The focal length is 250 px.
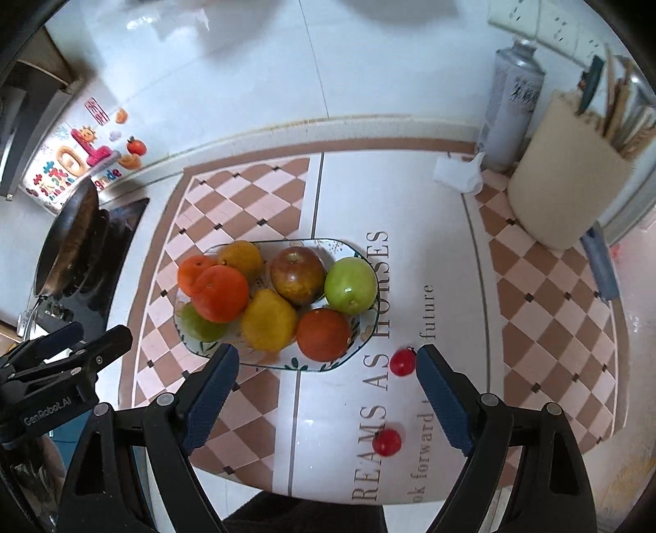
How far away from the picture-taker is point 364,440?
23.7cm

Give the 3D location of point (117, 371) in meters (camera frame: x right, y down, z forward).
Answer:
(-0.379, 0.169, 0.321)

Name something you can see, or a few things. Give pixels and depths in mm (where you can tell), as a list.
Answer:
- green apple (351, 284): 241 mm
- red-brown apple (297, 274): 257 mm
- crumpled tissue (456, 172): 337 mm
- spray can (512, 106)
- patterned oval plate (360, 340): 258 mm
- yellow lemon (269, 319): 242 mm

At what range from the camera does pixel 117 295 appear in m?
0.39

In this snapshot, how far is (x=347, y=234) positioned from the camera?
34.0 centimetres

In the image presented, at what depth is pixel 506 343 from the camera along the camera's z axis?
0.24 m

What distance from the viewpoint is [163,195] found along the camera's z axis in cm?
46.9

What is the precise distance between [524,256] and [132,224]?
2.487 ft

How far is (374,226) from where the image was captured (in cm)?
33.7

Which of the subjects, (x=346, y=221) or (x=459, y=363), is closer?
(x=459, y=363)

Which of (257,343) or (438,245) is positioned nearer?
(257,343)

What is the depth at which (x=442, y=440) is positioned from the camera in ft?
0.72

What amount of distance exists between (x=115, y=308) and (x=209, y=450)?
0.34 m

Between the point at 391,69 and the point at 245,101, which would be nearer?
the point at 391,69

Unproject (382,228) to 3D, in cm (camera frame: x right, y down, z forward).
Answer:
(7.6, -6.7, 33.4)

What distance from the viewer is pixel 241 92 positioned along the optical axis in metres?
0.33

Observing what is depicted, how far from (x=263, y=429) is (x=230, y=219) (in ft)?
1.05

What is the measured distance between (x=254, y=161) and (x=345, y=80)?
0.755 ft
